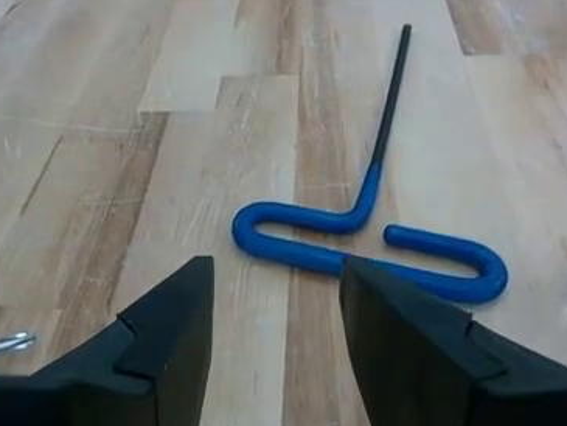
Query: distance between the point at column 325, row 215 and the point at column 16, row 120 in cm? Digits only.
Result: 18.4
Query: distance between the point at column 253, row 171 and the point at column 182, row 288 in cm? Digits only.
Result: 15.2
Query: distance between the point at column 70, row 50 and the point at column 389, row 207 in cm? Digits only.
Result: 22.7
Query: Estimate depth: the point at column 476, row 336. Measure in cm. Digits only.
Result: 7.3
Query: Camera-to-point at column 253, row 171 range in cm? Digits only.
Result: 23.6
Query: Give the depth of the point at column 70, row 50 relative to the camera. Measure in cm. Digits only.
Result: 30.9
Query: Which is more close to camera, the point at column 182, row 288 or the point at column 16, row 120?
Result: point at column 182, row 288
